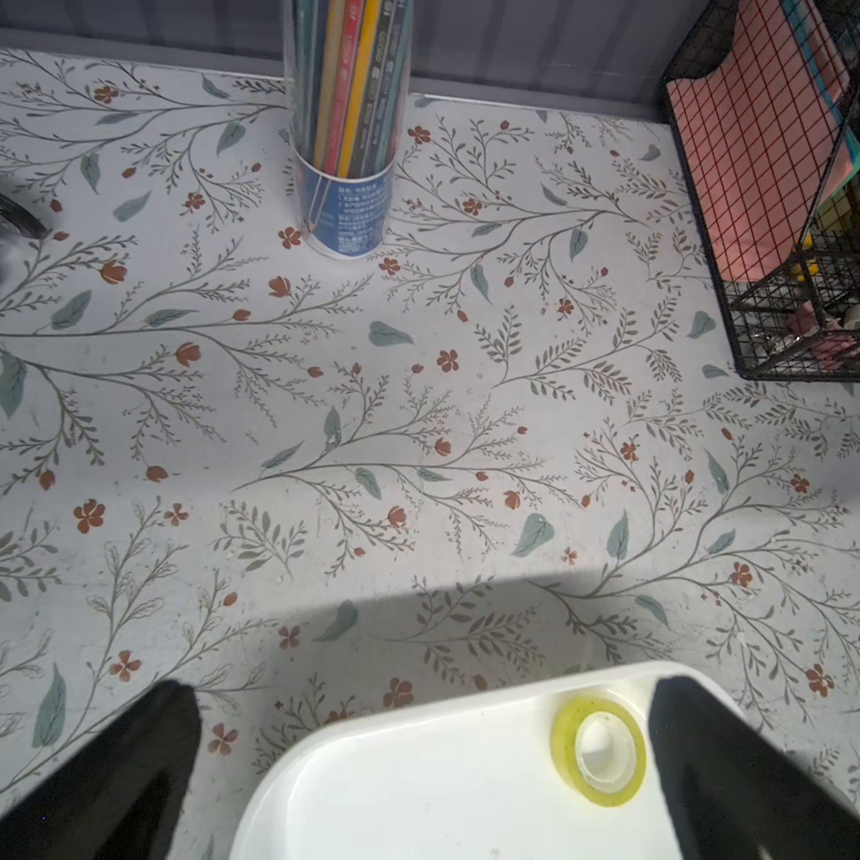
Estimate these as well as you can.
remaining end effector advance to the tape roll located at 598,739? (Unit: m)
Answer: 0.110
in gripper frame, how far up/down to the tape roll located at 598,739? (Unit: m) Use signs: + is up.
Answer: -0.188
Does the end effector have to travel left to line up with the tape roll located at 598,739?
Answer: no
